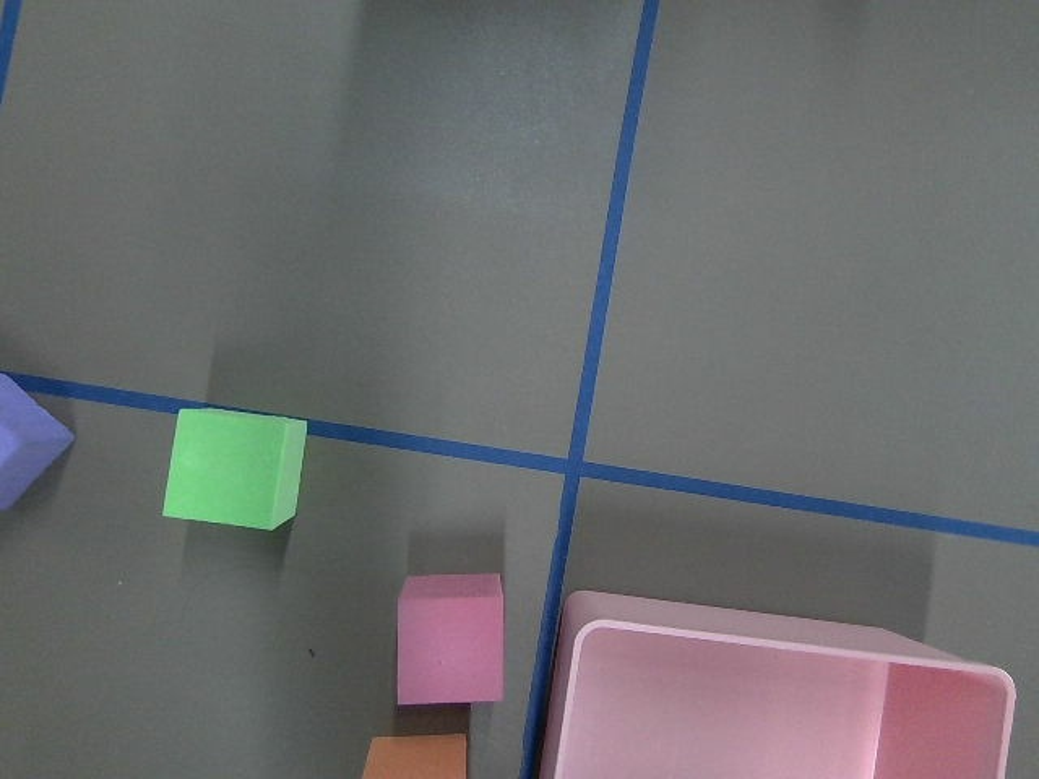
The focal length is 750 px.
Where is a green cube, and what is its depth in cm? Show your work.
Pixel: (236, 463)
Edges: (171, 459), (298, 477)
Size in pixels = √((298 − 171)² + (477 − 459)²) = 128 px
Real size ≈ 7.1 cm
Distance from the camera = focal length × real size ÷ size in pixels = 750 × 7.1 ÷ 128 = 41.6 cm
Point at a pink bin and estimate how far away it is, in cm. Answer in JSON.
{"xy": [669, 690], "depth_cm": 49.1}
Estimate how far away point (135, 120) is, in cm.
47.4
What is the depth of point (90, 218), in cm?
47.2
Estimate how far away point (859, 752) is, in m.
0.500
